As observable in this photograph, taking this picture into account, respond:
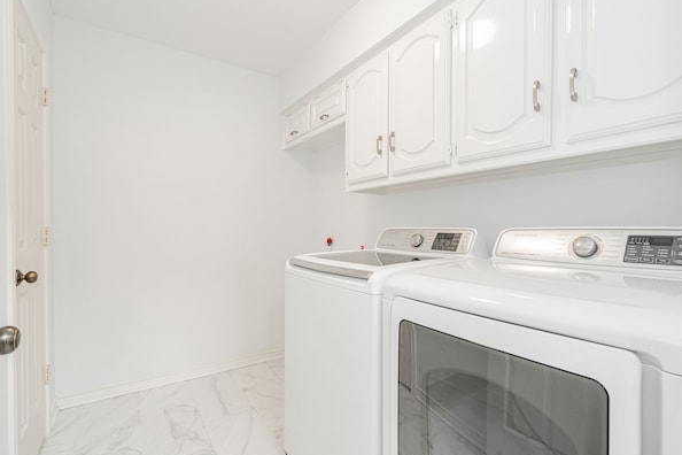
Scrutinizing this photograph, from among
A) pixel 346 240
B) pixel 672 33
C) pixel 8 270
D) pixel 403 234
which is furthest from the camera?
pixel 346 240

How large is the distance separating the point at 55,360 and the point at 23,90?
1660mm

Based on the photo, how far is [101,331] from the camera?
7.46 feet

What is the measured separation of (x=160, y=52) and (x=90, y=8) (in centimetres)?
46

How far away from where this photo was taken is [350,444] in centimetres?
113

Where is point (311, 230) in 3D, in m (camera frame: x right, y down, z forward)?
(-0.27, 0.03, 3.10)

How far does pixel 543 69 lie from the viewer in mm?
1105

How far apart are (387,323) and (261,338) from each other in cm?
215

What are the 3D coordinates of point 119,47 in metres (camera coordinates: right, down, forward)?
(-1.54, -1.26, 2.32)

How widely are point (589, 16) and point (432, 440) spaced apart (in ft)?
4.51

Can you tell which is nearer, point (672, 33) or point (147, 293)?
point (672, 33)

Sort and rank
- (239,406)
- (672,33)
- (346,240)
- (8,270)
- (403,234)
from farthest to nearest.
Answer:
(346,240) → (239,406) → (403,234) → (8,270) → (672,33)

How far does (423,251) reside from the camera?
1664 mm

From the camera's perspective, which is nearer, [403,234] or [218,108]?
[403,234]

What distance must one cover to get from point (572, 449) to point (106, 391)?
273 cm

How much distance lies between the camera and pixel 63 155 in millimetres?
2145

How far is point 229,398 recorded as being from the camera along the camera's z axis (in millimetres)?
2268

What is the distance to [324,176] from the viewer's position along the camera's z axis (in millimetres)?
2961

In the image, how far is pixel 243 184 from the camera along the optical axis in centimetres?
279

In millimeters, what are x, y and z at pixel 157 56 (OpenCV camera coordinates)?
(-1355, -1264, 2454)

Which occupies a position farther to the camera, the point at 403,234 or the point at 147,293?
the point at 147,293

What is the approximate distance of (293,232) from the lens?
9.94ft

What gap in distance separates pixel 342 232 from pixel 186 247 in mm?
1232
